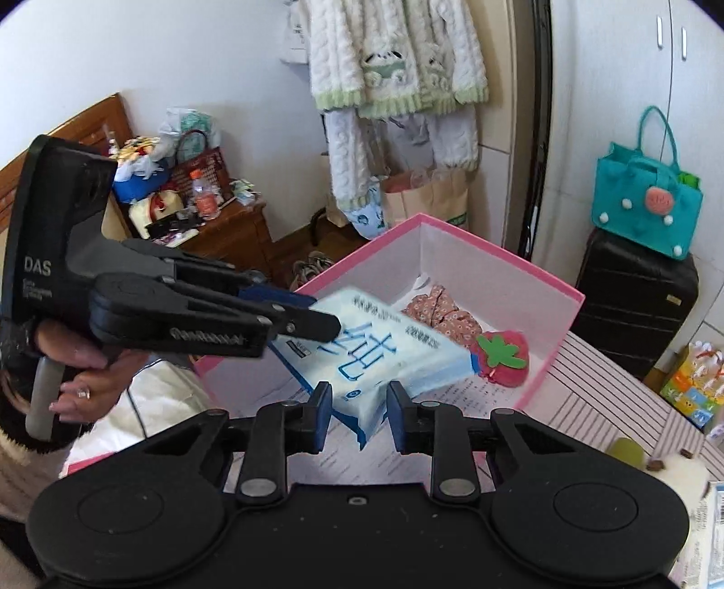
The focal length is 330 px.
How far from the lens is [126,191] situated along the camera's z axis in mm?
873

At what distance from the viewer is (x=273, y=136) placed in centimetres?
129.0

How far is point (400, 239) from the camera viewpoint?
0.367m

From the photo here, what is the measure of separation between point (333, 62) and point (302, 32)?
54.1 centimetres

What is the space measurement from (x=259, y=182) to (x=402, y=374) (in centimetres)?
141.7

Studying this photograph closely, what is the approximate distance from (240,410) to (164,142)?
103.4 cm

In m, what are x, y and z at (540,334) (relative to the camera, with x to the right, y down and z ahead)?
(0.190, 0.021, 0.312)

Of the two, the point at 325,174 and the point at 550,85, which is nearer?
the point at 550,85

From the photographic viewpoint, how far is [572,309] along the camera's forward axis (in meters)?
0.264

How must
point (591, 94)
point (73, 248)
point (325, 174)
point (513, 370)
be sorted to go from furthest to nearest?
point (325, 174) → point (591, 94) → point (513, 370) → point (73, 248)

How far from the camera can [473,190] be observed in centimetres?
126.4

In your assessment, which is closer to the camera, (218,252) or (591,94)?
(591,94)

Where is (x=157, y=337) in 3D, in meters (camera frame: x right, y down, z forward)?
(-0.082, 0.009, 0.122)

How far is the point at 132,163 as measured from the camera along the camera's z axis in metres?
0.811

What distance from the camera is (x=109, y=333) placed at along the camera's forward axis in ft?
0.367

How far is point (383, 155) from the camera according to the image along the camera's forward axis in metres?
1.464

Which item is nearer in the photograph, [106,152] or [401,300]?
[401,300]

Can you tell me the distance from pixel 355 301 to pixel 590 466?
190 mm

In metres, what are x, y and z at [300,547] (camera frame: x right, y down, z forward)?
(-0.009, 0.036, 0.042)

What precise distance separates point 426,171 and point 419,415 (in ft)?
4.006

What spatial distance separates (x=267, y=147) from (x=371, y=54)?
29.49 inches

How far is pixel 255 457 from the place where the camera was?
6.8 cm

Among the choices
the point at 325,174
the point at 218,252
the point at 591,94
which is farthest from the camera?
the point at 325,174
